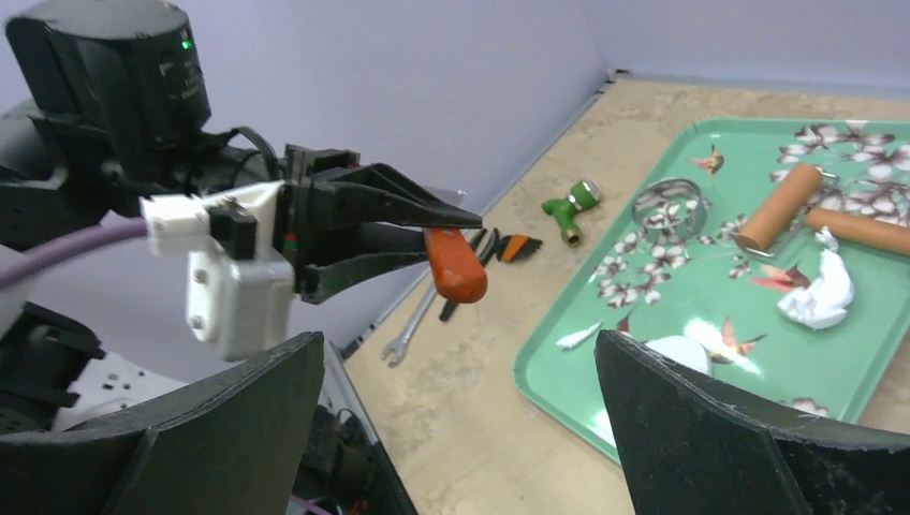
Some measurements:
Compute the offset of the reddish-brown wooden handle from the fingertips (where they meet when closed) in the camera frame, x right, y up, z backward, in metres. (0.000, 0.021, -0.073)
